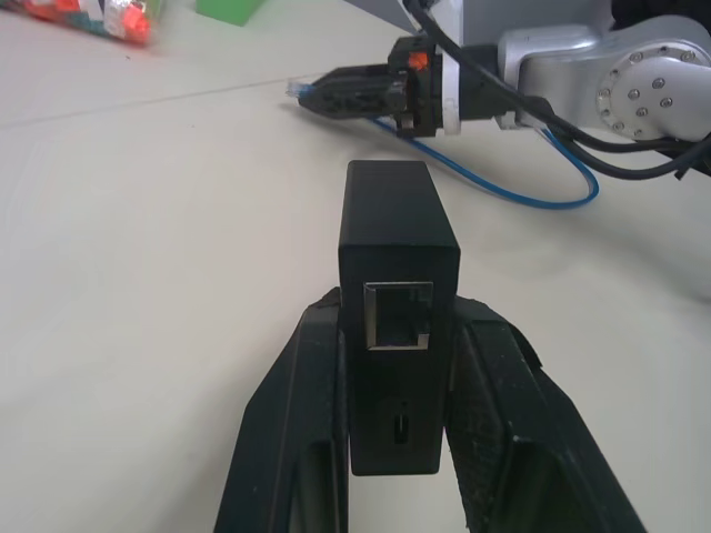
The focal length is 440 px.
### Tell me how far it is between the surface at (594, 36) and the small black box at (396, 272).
26.0 cm

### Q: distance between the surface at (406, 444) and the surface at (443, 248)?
4.1 cm

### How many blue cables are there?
There is one blue cable.

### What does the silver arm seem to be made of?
Smooth metal

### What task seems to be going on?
Plugging a cable into a port

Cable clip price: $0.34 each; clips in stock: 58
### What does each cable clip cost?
Each cable clip costs $0.34.

